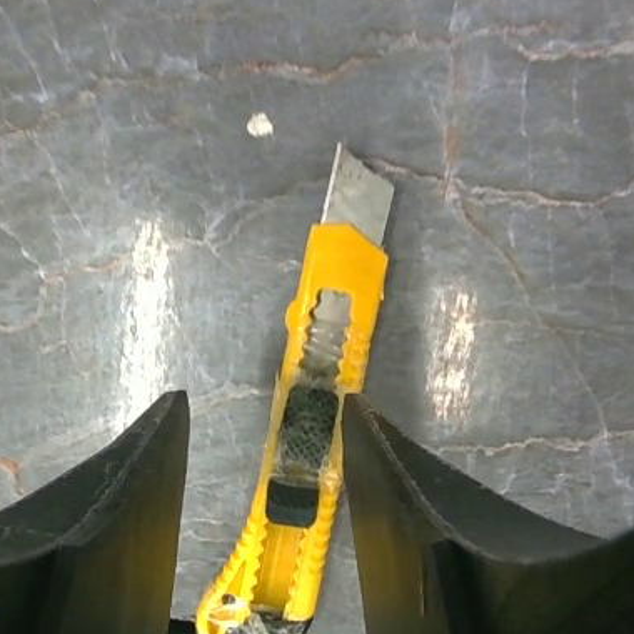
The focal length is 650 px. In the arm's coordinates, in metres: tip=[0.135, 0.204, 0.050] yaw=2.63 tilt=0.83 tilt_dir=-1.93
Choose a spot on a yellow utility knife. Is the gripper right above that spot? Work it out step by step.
Yellow utility knife: at (256, 613)
Going straight down, the gripper lands at: (283, 386)
Gap right in the picture ≈ -0.007 m
Gap up in the picture ≈ -0.063 m
Picture right, in the arm's axes = (cos(yaw), sin(yaw)) = (cos(2.63), sin(2.63)) = (-0.872, 0.490)
Picture up, in the arm's axes = (-sin(yaw), cos(yaw)) = (-0.490, -0.872)
Move = gap right · picture right + gap up · picture up = -0.007 · (-0.872, 0.490) + (-0.063) · (-0.490, -0.872) = (0.037, 0.052) m
Goal = tip + move = (0.135, 0.204) + (0.037, 0.052) = (0.172, 0.256) m
Length of the move = √(0.037² + 0.052²) = 0.064 m
Lined up (within 0.02 m)? 0.064 ≥ 0.02, so no
